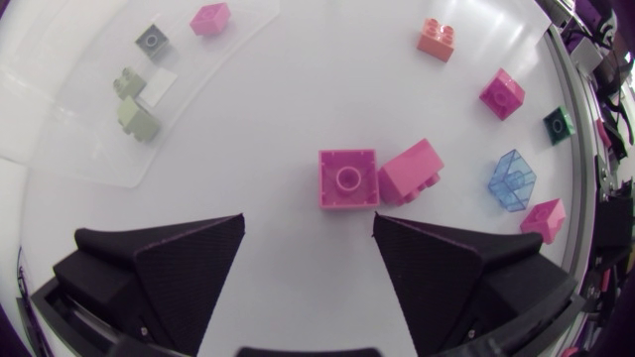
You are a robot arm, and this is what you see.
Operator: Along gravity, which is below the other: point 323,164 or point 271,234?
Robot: point 271,234
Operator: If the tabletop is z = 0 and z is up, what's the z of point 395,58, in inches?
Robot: ~0.0 in
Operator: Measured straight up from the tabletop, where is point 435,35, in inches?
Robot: ~0.7 in
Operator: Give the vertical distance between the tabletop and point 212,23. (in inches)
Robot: ~0.8 in
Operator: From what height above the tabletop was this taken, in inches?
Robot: ~5.4 in
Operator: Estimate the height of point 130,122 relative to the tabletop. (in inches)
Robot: ~1.3 in
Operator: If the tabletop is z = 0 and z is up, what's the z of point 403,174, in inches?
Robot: ~1.2 in
